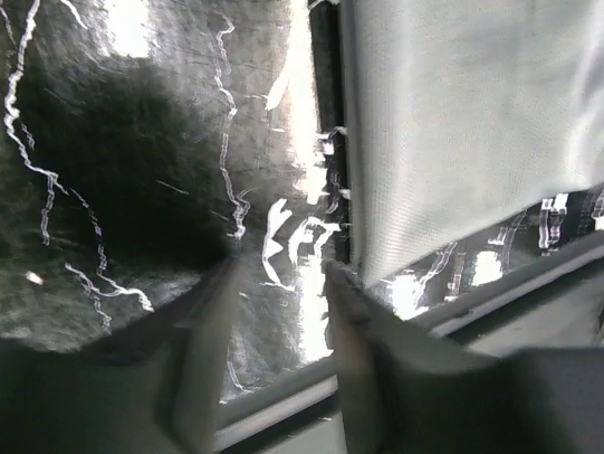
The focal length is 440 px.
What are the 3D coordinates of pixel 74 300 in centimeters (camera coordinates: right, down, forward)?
(-6.8, 2.2, 12.7)

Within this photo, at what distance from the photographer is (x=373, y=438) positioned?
0.074m

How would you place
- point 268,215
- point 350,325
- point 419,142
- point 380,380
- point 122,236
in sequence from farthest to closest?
point 419,142 → point 268,215 → point 122,236 → point 350,325 → point 380,380

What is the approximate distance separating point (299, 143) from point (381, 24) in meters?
0.047

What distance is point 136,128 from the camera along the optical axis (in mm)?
116

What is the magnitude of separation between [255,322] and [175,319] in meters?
0.082

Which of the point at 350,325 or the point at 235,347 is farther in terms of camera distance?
the point at 235,347

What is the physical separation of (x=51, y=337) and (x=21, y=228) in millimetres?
37

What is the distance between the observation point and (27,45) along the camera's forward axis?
95 mm

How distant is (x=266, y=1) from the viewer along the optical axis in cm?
11.9

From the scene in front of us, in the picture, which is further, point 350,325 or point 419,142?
point 419,142

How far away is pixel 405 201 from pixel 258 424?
0.399ft

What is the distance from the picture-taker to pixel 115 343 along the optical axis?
0.074 metres

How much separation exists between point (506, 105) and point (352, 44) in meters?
0.090

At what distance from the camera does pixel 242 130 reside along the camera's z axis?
0.132 m

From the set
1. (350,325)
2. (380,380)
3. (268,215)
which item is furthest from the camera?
(268,215)

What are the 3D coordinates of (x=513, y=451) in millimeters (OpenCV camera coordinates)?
(18, 19, 39)

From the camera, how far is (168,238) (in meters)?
0.135

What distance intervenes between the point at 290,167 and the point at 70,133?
0.068 meters

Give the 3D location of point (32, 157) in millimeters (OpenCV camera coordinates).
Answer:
(-68, -18, 106)

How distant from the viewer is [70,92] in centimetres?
10.4

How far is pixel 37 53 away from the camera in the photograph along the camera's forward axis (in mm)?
97

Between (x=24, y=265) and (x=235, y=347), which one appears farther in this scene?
(x=235, y=347)
